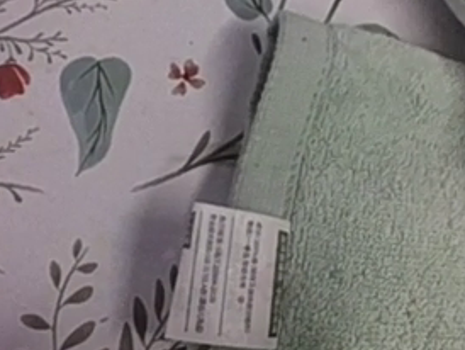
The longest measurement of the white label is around 3.2 cm.
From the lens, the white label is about 12.4 cm away.
